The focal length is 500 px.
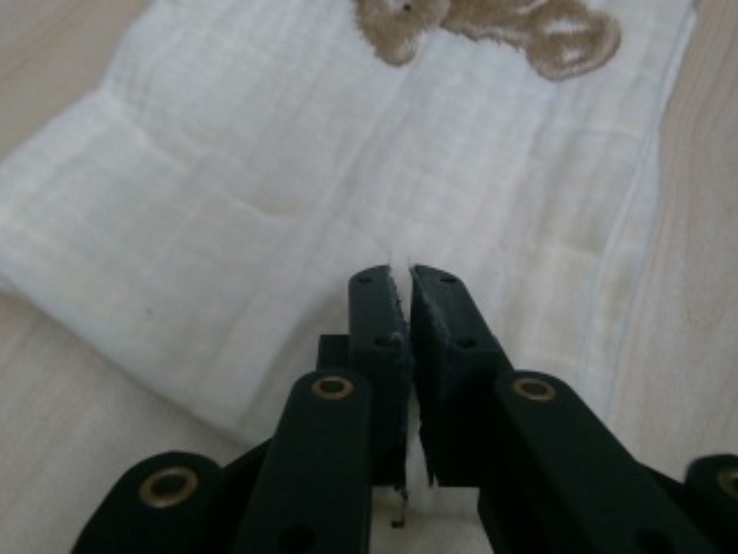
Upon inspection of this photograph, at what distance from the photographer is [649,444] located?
0.386ft

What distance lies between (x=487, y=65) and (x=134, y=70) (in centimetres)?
10.0

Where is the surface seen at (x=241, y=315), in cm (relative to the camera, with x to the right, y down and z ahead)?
(-3.0, 0.9, 11.8)

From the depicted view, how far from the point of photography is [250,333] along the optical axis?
11.7cm

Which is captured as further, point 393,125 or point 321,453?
point 393,125

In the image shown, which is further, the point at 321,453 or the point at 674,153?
the point at 674,153

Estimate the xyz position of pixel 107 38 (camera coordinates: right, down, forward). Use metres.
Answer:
(-0.074, -0.067, 0.139)

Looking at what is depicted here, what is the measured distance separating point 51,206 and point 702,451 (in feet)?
0.55

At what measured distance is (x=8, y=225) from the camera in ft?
0.39

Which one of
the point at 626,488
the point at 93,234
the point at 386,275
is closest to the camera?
the point at 626,488

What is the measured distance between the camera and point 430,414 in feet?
0.26

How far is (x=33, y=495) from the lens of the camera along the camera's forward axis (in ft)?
0.34

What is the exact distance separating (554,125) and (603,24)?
0.04 metres

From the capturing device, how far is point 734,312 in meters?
0.13

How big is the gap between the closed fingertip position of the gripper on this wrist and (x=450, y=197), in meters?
0.04

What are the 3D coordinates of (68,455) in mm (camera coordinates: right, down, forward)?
(-64, 38, 105)

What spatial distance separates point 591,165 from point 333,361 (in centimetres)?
10.0

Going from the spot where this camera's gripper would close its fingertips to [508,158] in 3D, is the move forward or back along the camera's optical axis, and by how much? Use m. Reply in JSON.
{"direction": "forward", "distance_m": 0.025}

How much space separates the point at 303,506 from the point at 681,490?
0.04m

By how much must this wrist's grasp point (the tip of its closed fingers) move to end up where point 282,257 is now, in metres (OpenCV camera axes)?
(-0.028, -0.012, 0.010)

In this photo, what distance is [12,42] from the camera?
0.443ft

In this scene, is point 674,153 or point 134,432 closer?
point 134,432

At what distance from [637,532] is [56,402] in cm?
11.2

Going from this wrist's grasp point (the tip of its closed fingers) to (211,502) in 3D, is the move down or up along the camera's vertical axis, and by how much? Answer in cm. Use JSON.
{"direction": "down", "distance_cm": 1.7}

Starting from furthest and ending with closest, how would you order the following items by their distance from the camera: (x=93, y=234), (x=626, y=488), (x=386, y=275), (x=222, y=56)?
(x=222, y=56) > (x=93, y=234) > (x=386, y=275) > (x=626, y=488)

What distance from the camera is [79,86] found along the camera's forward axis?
5.23 inches

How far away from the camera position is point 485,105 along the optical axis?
143 millimetres
